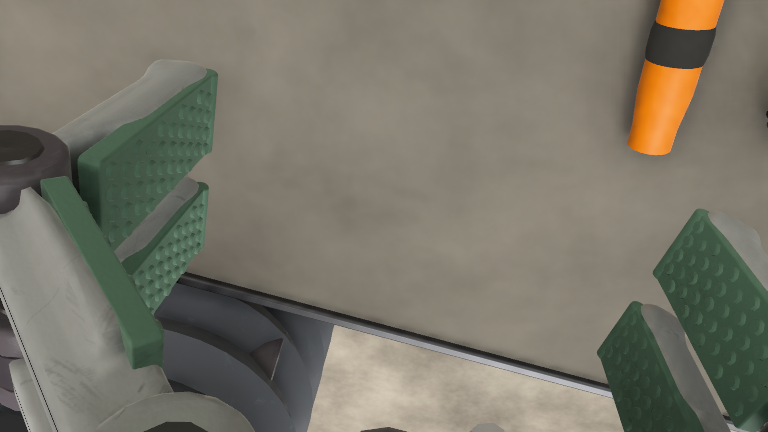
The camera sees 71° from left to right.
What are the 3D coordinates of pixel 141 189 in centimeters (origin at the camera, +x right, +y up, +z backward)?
(-4.3, 0.5, -9.6)

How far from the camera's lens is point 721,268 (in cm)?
11.1

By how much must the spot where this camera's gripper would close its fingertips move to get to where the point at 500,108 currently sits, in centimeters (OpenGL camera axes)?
(3.6, 4.7, -8.5)

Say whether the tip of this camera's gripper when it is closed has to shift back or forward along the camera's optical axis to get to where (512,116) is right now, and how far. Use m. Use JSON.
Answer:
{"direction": "forward", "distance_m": 0.087}

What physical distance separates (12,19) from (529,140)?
8.70 inches

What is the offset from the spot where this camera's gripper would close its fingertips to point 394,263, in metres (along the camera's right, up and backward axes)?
(-0.006, -0.021, -0.135)

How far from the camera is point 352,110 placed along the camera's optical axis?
0.749ft

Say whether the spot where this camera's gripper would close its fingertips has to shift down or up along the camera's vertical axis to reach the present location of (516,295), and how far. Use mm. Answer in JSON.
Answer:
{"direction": "down", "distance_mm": 37}

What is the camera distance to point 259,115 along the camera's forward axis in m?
0.234

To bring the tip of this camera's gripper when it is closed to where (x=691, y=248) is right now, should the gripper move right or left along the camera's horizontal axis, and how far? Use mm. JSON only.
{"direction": "right", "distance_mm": 58}

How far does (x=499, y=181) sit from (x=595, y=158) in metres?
0.041

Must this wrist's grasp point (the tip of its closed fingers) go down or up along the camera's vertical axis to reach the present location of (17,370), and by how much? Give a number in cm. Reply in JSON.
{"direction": "down", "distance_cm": 2.3}

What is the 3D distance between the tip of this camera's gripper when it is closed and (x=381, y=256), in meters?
0.135

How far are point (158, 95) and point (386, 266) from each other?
18.3 cm

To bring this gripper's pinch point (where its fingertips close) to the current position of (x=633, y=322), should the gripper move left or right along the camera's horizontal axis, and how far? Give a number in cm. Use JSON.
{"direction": "right", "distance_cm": 5.2}

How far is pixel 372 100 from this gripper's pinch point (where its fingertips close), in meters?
0.104

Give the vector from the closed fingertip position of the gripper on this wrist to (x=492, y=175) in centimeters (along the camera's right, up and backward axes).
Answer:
(3.6, 2.1, -10.2)

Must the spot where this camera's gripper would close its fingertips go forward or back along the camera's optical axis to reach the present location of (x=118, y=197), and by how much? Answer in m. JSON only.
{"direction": "back", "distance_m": 0.045}

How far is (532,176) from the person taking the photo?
0.774 feet

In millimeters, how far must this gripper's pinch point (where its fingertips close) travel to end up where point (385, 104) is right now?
103
